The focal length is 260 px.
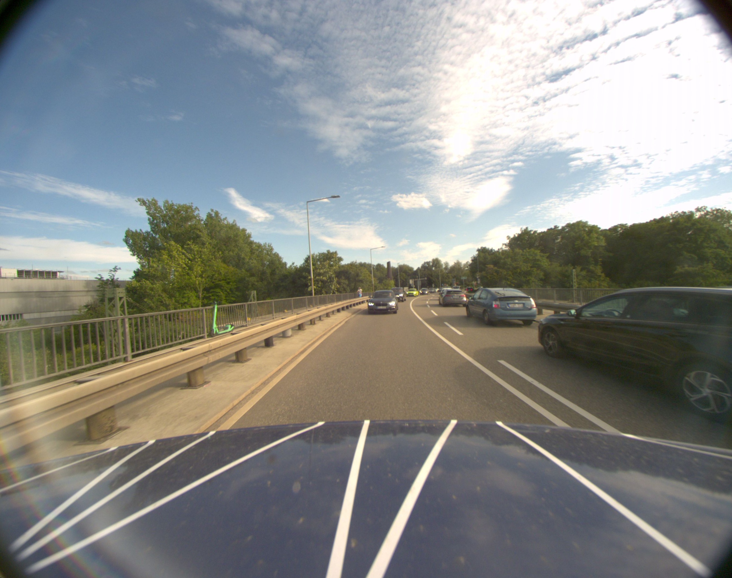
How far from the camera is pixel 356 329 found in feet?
35.0

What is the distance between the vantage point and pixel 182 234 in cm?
5891

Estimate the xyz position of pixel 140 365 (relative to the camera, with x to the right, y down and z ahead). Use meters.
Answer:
(-5.14, 1.67, 5.82)

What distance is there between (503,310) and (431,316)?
5.26m

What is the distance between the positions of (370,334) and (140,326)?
6.34 meters

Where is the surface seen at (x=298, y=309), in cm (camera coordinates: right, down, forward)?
(-437, 113, 1625)

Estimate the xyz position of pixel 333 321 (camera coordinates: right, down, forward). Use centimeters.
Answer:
(-167, 142, 1261)

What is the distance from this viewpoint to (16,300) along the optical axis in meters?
64.2

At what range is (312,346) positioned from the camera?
7.54m

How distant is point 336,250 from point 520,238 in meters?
53.1

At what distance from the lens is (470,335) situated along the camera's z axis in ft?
28.9

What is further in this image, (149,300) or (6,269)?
(6,269)

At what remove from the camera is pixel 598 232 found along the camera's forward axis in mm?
60774

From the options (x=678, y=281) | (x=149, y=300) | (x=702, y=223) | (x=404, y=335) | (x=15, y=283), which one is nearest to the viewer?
(x=404, y=335)

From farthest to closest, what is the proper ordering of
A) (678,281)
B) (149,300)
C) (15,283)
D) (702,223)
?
(15,283)
(702,223)
(678,281)
(149,300)

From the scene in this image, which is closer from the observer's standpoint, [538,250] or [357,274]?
[357,274]

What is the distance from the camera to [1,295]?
62104 mm

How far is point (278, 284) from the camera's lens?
51.6 m

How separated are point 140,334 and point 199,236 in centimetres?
6723

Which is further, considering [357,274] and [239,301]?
[239,301]

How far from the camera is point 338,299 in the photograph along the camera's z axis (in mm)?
26126

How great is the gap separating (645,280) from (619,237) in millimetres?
14772

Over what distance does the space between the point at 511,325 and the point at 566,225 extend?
72.8m
